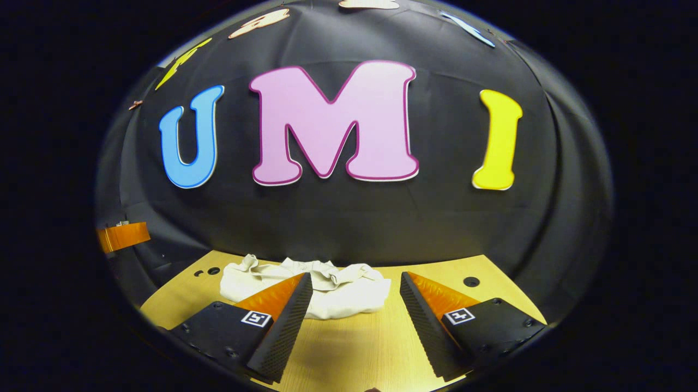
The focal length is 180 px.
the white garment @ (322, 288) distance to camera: 16.6 in.
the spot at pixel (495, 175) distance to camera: 14.2 in.
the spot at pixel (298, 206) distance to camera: 16.8 in.
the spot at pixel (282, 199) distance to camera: 16.5 in.
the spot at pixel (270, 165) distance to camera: 14.7 in.
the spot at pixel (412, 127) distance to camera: 13.1 in.
